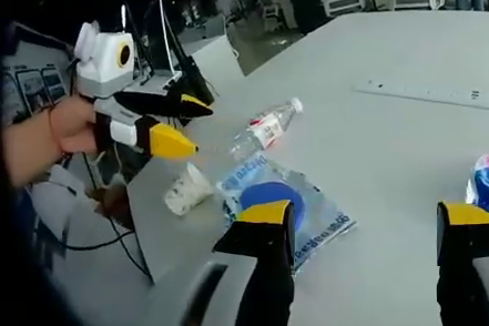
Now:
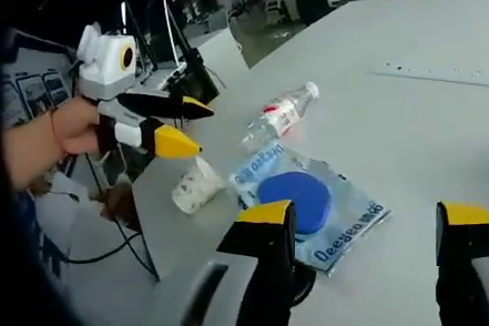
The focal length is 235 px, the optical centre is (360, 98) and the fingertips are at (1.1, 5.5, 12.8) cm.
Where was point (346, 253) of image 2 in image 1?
[311, 257]
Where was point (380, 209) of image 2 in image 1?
[347, 219]
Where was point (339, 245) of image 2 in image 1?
[306, 250]
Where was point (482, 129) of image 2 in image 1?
[453, 148]
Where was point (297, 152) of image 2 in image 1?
[279, 164]
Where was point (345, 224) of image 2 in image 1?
[314, 232]
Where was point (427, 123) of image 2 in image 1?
[401, 141]
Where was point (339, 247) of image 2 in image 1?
[306, 251]
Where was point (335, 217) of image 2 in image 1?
[306, 225]
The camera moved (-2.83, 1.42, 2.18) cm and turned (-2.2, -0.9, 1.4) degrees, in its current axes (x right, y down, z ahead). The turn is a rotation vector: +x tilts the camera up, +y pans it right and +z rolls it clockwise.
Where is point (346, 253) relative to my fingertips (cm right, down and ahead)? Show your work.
Same point in image 1: (311, 257)
Lens distortion: too large to triangulate
Depth by eye ≈ 20.6 cm
Right of the camera ≈ -1.4 cm
Down from the camera ≈ 16.1 cm
Offset = (right, down, depth) - fingertips = (-1.4, 16.1, 20.6) - (1.1, 5.5, 12.8) = (-2.5, 10.6, 7.8) cm
Between the fingers? no
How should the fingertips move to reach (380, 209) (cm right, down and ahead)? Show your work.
Same point in image 1: (347, 219)
Lens distortion: too large to triangulate
Depth by eye ≈ 22.3 cm
Right of the camera ≈ 2.1 cm
Down from the camera ≈ 11.4 cm
Offset = (right, down, depth) - fingertips = (2.1, 11.4, 22.3) - (1.1, 5.5, 12.8) = (1.0, 5.9, 9.5) cm
Between the fingers? no
